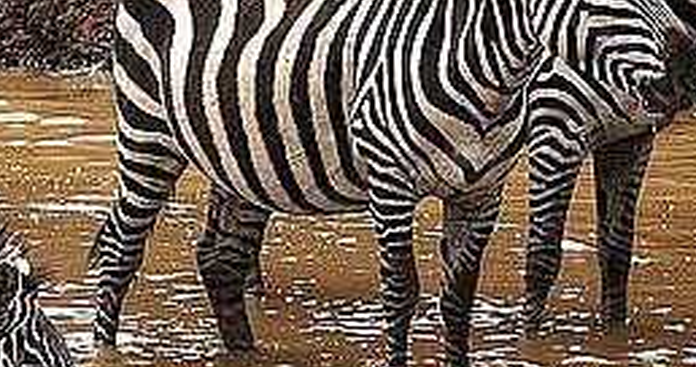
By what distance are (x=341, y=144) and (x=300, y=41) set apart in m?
0.49

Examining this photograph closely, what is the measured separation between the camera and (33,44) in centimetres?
2116

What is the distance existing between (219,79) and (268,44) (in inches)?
9.0

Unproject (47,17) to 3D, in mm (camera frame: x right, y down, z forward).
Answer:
(-1907, -1052, 21283)

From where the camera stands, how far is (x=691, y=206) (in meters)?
16.1

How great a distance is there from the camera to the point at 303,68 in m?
12.5

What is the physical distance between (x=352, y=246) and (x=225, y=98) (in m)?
2.65

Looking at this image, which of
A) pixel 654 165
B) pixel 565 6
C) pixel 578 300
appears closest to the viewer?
pixel 565 6

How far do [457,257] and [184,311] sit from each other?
76.2 inches

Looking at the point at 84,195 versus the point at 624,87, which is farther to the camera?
the point at 84,195

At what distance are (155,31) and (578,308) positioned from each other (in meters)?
2.13

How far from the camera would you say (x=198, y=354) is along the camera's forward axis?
13.0 meters

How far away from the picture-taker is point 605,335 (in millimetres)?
13222

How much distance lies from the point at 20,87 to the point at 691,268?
20.9 feet

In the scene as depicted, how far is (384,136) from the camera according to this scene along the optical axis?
11985 millimetres

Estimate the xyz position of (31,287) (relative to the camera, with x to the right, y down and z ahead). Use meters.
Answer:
(-0.93, 0.30, 9.86)

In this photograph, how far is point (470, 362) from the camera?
1266 cm

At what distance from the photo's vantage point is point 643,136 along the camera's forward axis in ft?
43.3

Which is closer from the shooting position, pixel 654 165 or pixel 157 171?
pixel 157 171

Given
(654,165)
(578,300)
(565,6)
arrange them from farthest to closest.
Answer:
1. (654,165)
2. (578,300)
3. (565,6)

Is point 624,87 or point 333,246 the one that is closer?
point 624,87

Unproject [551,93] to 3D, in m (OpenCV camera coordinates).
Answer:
(0.77, -0.34, 12.68)

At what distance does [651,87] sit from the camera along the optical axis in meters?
11.8
